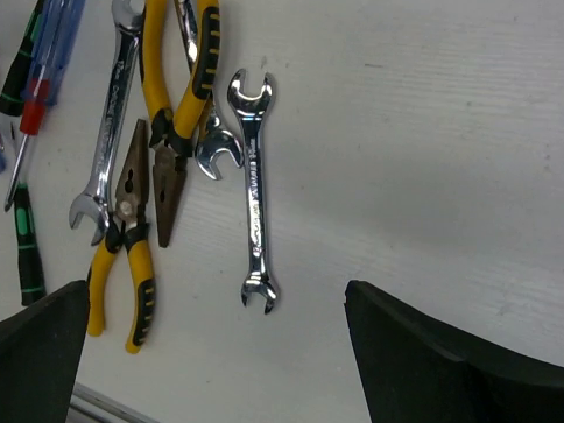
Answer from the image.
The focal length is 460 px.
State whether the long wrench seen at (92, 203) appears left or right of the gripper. left
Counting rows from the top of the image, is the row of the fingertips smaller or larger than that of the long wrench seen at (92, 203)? larger
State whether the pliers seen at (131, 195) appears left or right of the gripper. left
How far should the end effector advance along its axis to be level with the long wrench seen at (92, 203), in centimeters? 15.2 cm
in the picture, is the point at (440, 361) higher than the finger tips no
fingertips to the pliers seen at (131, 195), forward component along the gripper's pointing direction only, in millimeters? 140 mm
